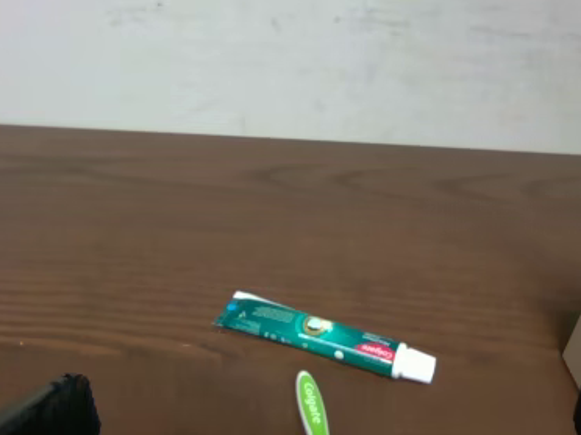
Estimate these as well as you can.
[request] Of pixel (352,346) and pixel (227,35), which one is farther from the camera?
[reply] Looks like pixel (227,35).
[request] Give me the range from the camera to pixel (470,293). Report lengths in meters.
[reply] About 0.382 meters from the camera.
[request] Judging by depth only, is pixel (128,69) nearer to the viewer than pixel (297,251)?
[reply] No
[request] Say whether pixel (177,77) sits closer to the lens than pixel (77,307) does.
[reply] No
